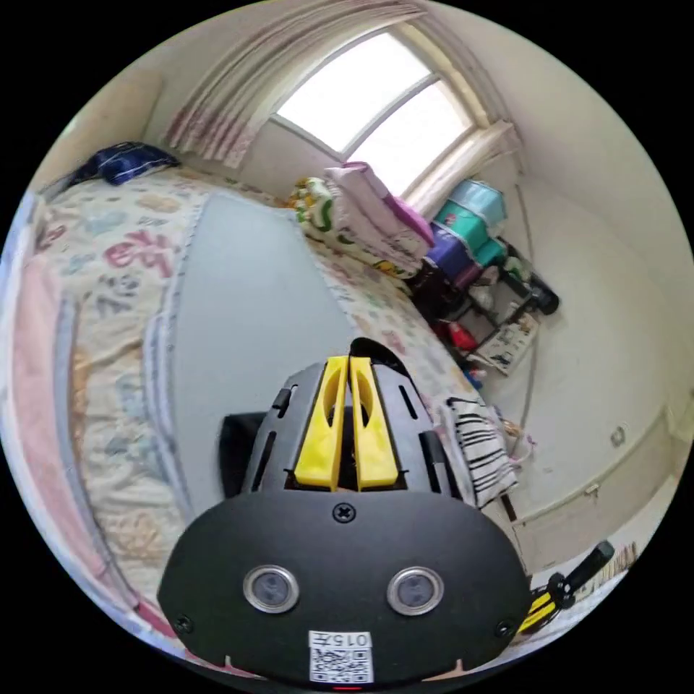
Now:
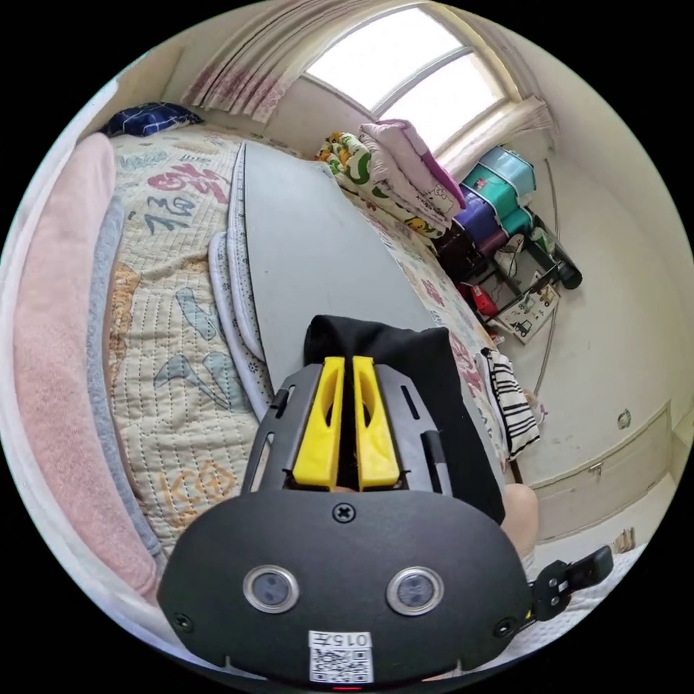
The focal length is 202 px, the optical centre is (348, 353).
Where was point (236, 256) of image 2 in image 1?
[163, 344]
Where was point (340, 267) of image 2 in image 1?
[269, 340]
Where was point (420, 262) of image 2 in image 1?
[384, 309]
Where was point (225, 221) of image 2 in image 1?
[163, 301]
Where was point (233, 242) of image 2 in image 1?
[163, 328]
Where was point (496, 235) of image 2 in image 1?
[469, 269]
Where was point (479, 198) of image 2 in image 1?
[449, 234]
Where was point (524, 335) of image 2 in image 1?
[506, 367]
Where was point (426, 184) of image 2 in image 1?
[391, 227]
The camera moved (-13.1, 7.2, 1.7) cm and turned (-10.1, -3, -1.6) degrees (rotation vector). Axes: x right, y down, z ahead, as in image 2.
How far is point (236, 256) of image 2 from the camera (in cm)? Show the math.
In image 1: (163, 344)
Lens distortion: too large to triangulate
Estimated depth ≈ 25.2 cm
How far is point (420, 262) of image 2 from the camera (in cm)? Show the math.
In image 1: (384, 309)
Lens distortion: too large to triangulate
Estimated depth ≈ 98.7 cm
